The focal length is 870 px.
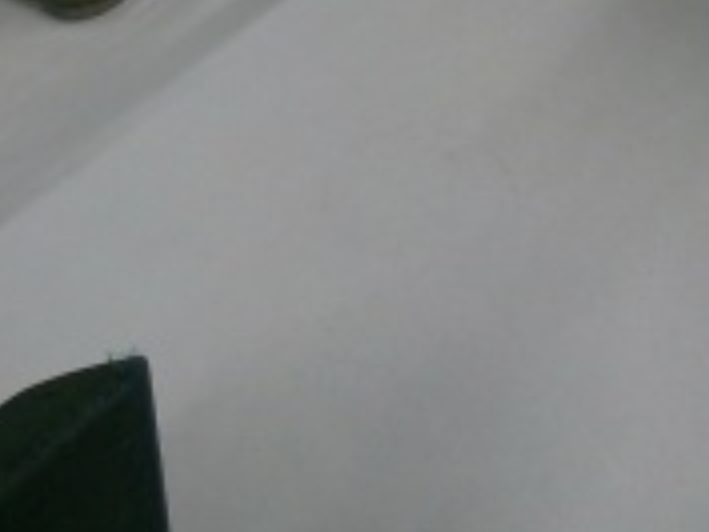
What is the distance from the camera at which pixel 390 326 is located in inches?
6.40

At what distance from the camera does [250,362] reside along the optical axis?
0.524 feet

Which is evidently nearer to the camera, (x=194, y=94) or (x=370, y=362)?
(x=370, y=362)

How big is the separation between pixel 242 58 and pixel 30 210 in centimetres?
6.1

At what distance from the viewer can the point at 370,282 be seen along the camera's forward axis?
17.0cm

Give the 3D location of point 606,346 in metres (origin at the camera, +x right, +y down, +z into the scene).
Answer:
(0.047, 0.015, 0.156)

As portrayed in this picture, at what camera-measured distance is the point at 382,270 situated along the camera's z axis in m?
0.171

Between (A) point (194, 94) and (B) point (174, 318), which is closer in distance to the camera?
(B) point (174, 318)

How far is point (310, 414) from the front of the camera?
15.2cm

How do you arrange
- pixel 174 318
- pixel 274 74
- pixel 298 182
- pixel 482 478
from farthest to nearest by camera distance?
pixel 274 74 > pixel 298 182 > pixel 174 318 > pixel 482 478

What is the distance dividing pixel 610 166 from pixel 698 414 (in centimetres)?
6.3

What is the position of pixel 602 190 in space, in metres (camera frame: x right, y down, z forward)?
(0.053, -0.016, 0.181)

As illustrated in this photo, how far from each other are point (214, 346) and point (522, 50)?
0.108 m

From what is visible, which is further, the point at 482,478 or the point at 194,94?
the point at 194,94

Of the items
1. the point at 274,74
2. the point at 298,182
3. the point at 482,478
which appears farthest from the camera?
the point at 274,74

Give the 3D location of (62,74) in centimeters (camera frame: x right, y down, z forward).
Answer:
(-6.4, -4.3, 21.5)

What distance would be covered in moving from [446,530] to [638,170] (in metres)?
0.093

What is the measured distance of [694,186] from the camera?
7.12 inches

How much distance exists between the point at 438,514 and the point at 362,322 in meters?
0.041

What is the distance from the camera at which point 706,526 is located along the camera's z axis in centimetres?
13.1

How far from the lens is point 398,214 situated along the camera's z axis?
18.1 centimetres

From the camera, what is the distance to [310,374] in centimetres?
15.7

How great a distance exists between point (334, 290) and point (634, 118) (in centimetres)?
8.3
